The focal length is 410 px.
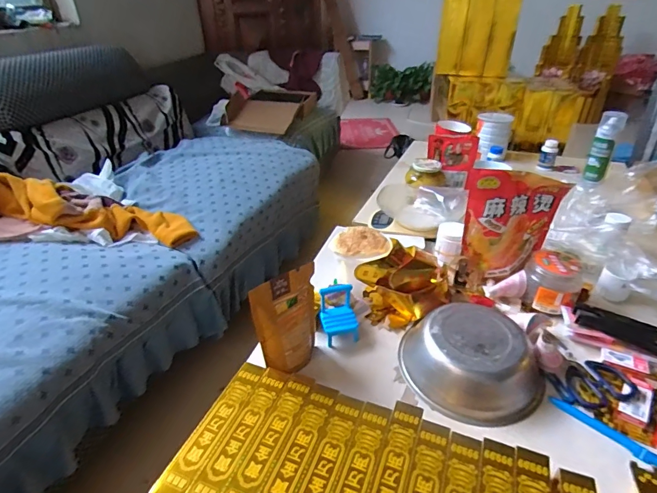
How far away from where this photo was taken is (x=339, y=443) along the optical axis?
576 mm

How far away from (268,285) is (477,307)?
1.299 ft

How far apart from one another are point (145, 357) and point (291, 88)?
2.074 m

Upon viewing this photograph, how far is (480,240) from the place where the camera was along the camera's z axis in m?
0.871

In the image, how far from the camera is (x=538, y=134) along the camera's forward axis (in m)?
1.649

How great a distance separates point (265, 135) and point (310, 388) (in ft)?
5.368

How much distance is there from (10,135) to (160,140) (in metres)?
0.594

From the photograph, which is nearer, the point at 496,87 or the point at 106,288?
the point at 106,288

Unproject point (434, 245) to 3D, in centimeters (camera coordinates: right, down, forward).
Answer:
(27.3, -0.2, 105.4)

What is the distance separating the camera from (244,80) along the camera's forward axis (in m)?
2.524

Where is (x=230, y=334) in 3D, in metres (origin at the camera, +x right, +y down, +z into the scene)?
(-0.324, 0.290, 1.349)

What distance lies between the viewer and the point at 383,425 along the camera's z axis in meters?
0.600

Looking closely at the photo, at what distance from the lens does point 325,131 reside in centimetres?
238.7

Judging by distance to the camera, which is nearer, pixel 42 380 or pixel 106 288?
pixel 42 380

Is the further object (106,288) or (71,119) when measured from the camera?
(71,119)

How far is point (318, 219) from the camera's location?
6.717 feet

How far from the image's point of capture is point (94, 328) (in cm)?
95.4

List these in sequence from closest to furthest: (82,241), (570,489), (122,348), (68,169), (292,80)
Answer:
1. (570,489)
2. (122,348)
3. (82,241)
4. (68,169)
5. (292,80)

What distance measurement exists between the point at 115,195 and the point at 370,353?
45.55 inches

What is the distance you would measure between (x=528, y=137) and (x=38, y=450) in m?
1.862

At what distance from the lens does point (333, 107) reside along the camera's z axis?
2.640m

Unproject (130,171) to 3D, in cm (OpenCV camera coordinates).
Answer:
(-76.9, -29.2, 158.6)

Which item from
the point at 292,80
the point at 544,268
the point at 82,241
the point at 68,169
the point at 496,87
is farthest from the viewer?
the point at 292,80
